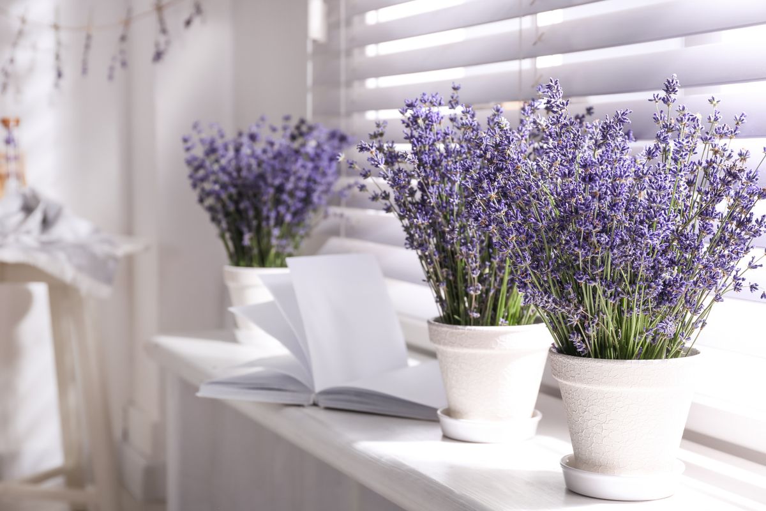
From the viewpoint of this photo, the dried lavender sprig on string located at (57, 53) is 2147mm away.
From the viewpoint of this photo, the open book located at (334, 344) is 1325mm away.
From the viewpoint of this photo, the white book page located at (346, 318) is 1355mm away.
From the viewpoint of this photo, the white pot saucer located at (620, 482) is 999mm away.
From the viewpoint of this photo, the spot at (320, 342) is 1312mm away.
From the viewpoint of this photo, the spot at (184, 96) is 2060mm away.
